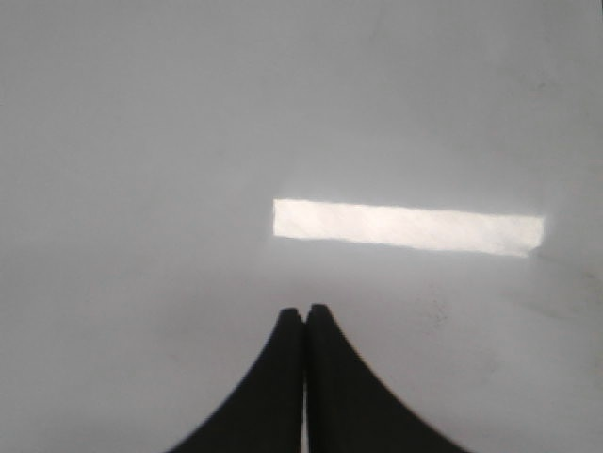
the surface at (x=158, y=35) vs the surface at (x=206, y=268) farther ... the surface at (x=158, y=35)
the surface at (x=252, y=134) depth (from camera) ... 237 millimeters
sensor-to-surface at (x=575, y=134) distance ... 219 millimeters
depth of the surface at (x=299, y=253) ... 212 millimeters
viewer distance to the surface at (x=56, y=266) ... 219 millimeters
